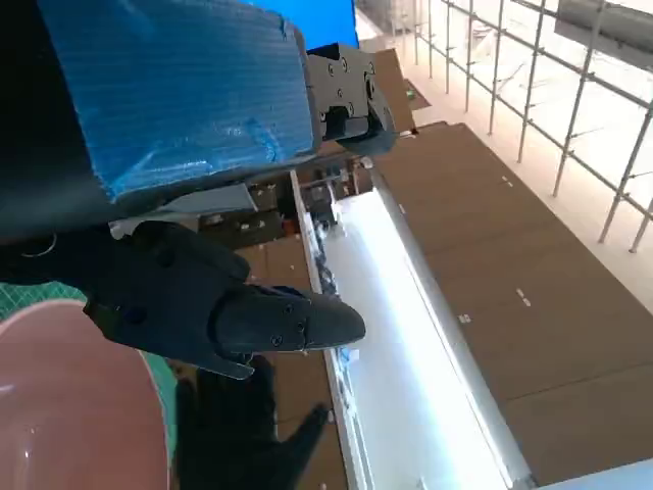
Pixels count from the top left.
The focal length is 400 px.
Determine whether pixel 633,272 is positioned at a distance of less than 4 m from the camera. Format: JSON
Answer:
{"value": true}
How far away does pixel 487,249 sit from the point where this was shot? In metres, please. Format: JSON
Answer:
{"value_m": 2.19}
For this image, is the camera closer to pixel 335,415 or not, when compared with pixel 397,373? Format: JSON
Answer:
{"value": true}
